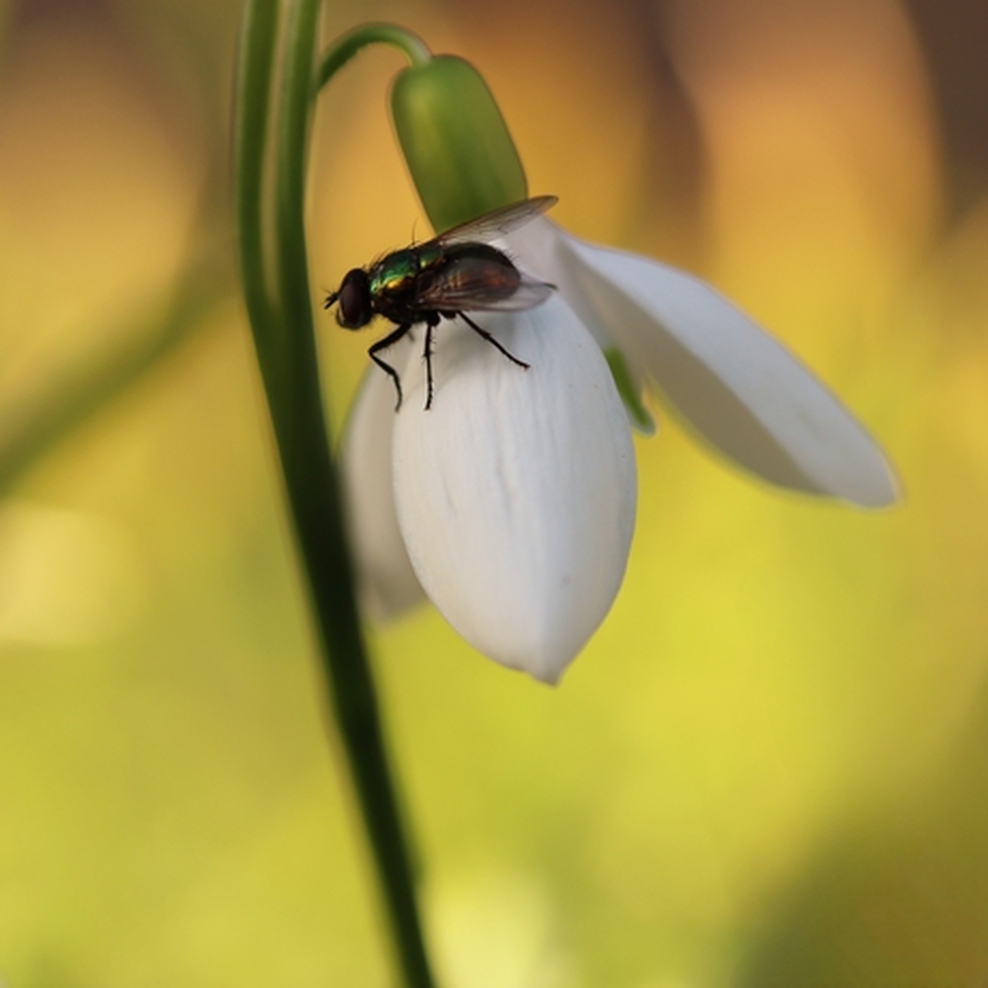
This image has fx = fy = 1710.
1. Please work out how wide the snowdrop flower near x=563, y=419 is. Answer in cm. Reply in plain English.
Side to side, the width of the snowdrop flower near x=563, y=419 is about 2.3 centimetres.
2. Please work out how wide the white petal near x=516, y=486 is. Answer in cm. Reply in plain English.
Side to side, the width of the white petal near x=516, y=486 is about 0.8 centimetres.
